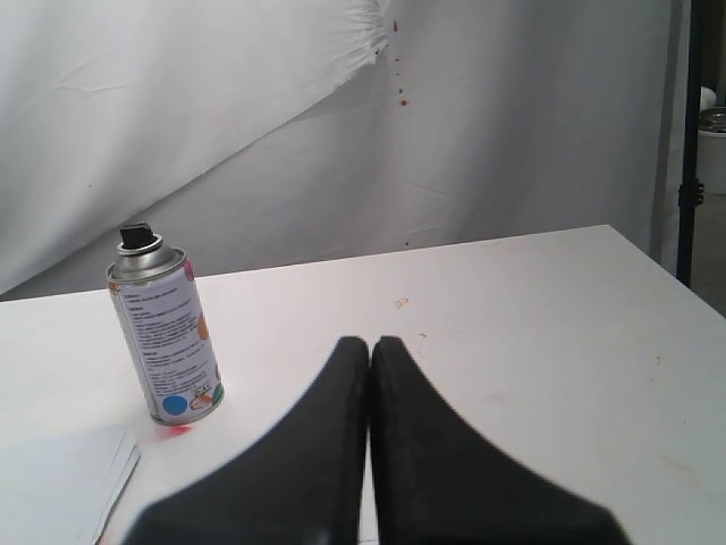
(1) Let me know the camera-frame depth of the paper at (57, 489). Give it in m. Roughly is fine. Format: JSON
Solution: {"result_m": 0.40}
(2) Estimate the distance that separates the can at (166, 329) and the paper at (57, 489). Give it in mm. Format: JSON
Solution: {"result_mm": 131}
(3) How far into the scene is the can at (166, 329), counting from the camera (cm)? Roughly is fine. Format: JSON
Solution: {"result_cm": 42}
